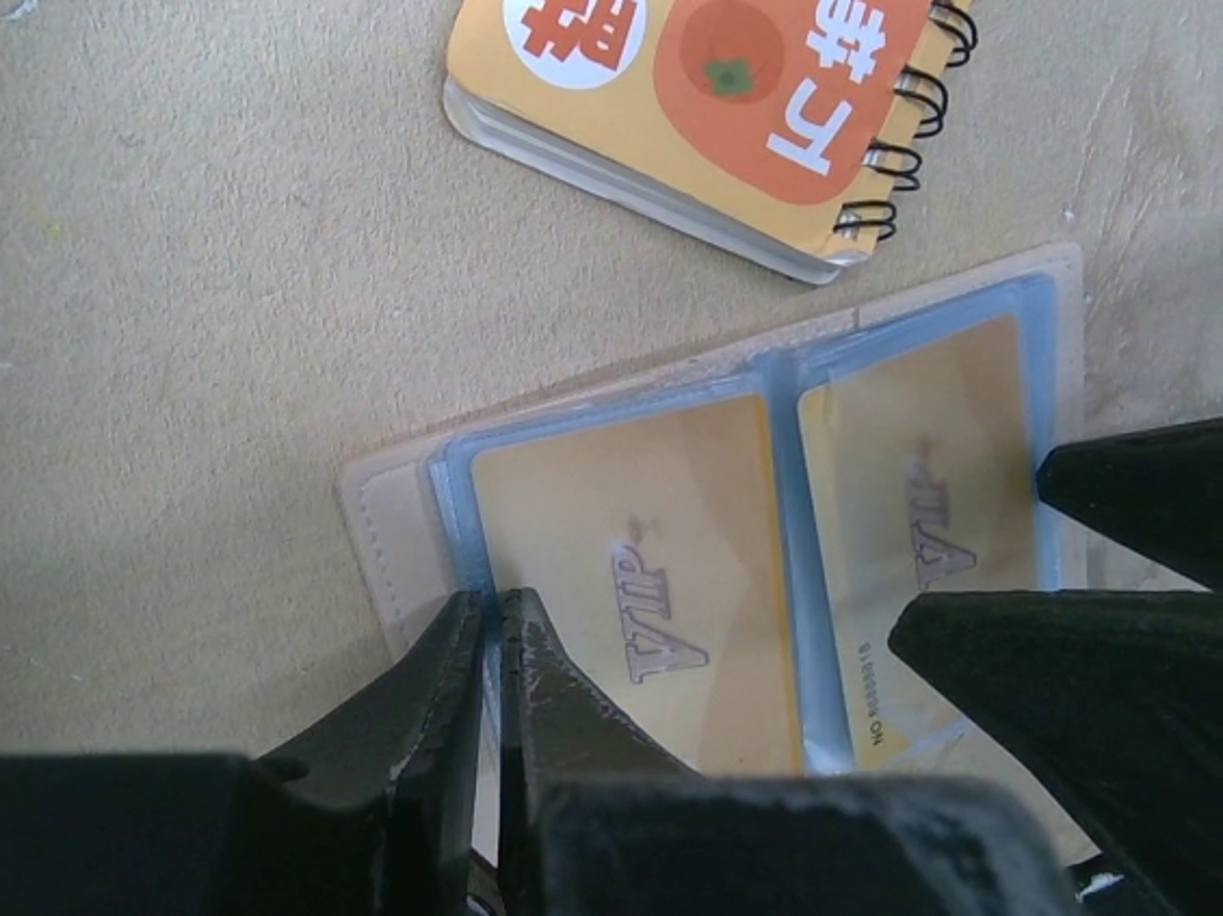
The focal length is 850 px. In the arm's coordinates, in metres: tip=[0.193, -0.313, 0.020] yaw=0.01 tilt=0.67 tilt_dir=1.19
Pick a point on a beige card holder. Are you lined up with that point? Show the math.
Beige card holder: at (390, 535)
Spot straight below the gripper: (487, 598)
Error right in the image ≈ -0.017 m
Error up in the image ≈ 0.012 m
Image right, in the arm's axes = (cos(yaw), sin(yaw)) = (cos(0.01), sin(0.01)) = (1.000, 0.010)
Image up, in the arm's axes = (-sin(yaw), cos(yaw)) = (-0.010, 1.000)
Move = error right · image right + error up · image up = -0.017 · (1.000, 0.010) + 0.012 · (-0.010, 1.000) = (-0.017, 0.012) m
Goal = tip + move = (0.193, -0.313) + (-0.017, 0.012) = (0.176, -0.301) m
Length of the move = √((-0.017)² + 0.012²) = 0.021 m
Lined up (within 0.02 m)? 0.021 ≥ 0.02, so no
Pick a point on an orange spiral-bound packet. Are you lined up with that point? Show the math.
Orange spiral-bound packet: at (704, 70)
Spot straight below the gripper: (487, 598)
Error right in the image ≈ 0.033 m
Error up in the image ≈ 0.089 m
Image right, in the arm's axes = (cos(yaw), sin(yaw)) = (cos(0.01), sin(0.01)) = (1.000, 0.010)
Image up, in the arm's axes = (-sin(yaw), cos(yaw)) = (-0.010, 1.000)
Move = error right · image right + error up · image up = 0.033 · (1.000, 0.010) + 0.089 · (-0.010, 1.000) = (0.032, 0.089) m
Goal = tip + move = (0.193, -0.313) + (0.032, 0.089) = (0.225, -0.224) m
Length of the move = √(0.032² + 0.089²) = 0.095 m
Lined up (within 0.02 m)? 0.095 ≥ 0.02, so no
